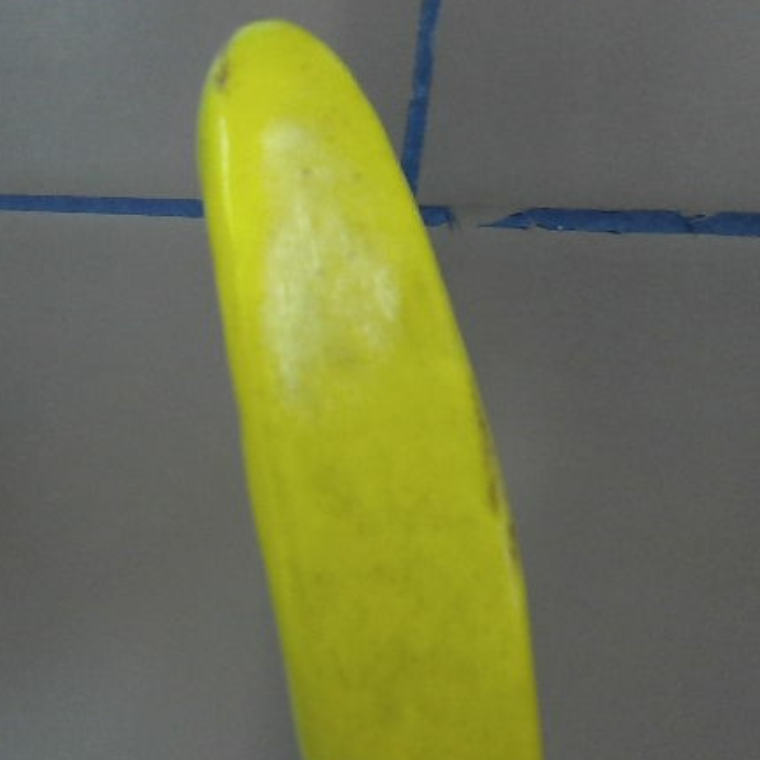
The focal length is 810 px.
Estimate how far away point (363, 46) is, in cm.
41.4
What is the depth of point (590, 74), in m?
0.368
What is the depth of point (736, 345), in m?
0.335
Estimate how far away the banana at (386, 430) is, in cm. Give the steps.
Actual size ≈ 3.9 cm
Edges: (245, 458), (483, 412)
Size in pixels = sqrt((483 - 245)^2 + (458 - 412)^2) = 242 px
Distance = focal length * actual size / size in pixels = 810 * 3.9 / 242 = 13.1 cm
